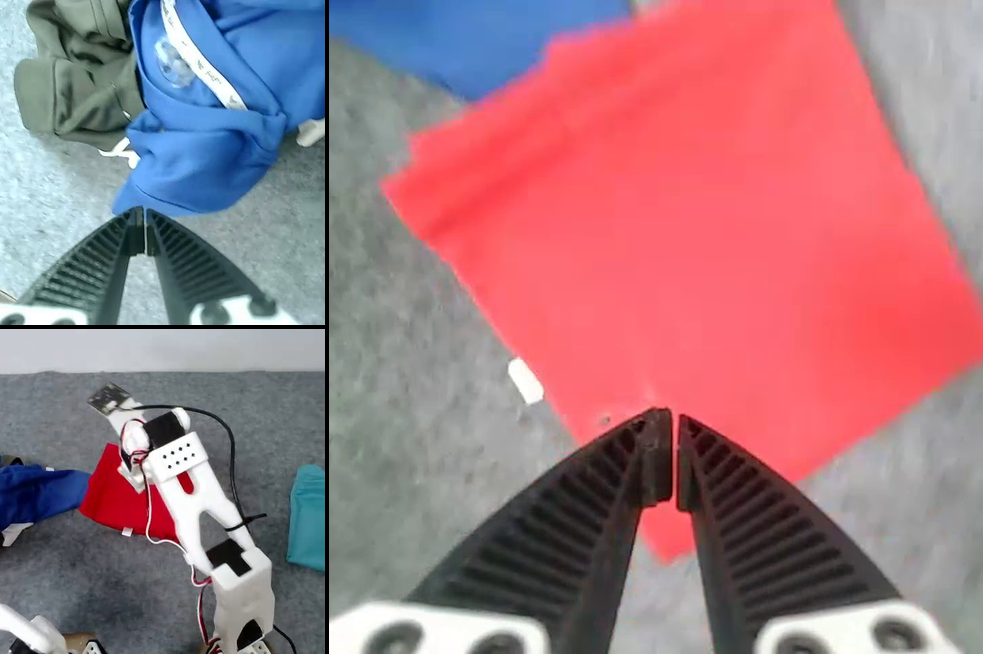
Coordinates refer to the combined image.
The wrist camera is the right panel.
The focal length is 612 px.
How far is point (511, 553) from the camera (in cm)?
8.7
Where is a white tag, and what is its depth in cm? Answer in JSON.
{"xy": [523, 384], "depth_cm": 23.1}
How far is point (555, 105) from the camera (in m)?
0.209
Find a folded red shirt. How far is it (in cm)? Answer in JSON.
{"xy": [691, 245], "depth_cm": 22.5}
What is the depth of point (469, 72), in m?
0.201
